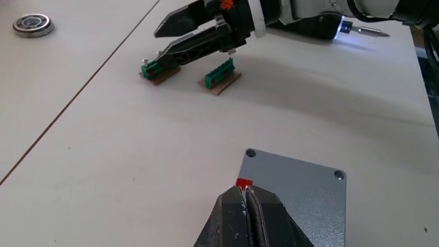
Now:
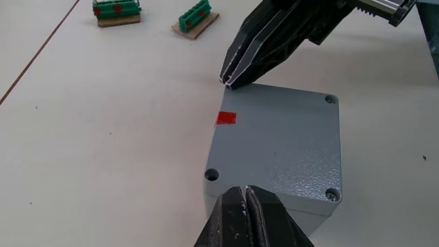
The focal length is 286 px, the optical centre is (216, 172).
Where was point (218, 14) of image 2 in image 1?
[240, 73]
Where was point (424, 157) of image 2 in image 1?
[425, 229]
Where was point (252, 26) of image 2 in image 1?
moved
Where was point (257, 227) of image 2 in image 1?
on the gripper
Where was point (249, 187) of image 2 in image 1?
on the gripper
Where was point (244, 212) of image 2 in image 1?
on the gripper
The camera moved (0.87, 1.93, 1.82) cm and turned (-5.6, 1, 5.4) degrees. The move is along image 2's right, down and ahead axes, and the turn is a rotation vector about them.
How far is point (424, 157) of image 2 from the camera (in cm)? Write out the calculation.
In image 1: (425, 229)
Lens distortion: small
Corrected for the turn = (425, 229) rotated by (5.6, -1, -5.4) degrees = (418, 181)
Parallax in y = 181 - 157 = 24 px
Pixels from centre = 181 - 172 = 9 px
Depth = (focal length * move down - pixels from centre * move ahead) / parallax = (286 * 1.93 - 9 * 1.82) / 24 = (551.98 - 16.38) / 24 = 535.6 / 24 = 22.3 cm
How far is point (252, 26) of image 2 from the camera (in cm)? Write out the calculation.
In image 1: it moved, so can't triangulate
Depth ≈ 16.5 cm
